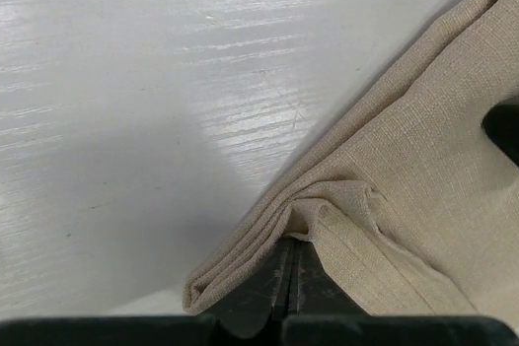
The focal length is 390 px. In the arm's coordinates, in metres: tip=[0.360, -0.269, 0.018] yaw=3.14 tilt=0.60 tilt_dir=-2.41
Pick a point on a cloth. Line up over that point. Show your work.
Cloth: pixel (420, 218)
Spot straight below the gripper: (288, 237)
Gap right in the picture ≈ 0.062 m
Gap up in the picture ≈ -0.005 m (measured in the arm's xy plane; from this camera angle, the point appears above the landing spot)
Picture right, in the arm's axes = (cos(yaw), sin(yaw)) = (cos(3.14), sin(3.14)) = (-1.000, 0.002)
Picture up, in the arm's axes = (-sin(yaw), cos(yaw)) = (-0.002, -1.000)
Move = gap right × picture right + gap up × picture up = 0.062 × (-1.000, 0.002) + (-0.005) × (-0.002, -1.000) = (-0.062, 0.005) m
Target = tip + move = (0.360, -0.269) + (-0.062, 0.005) = (0.298, -0.264) m
Distance to move = √((-0.062)² + 0.005²) = 0.062 m
Lined up before the move (within 0.02 m)? 0.062 ≥ 0.02, so no
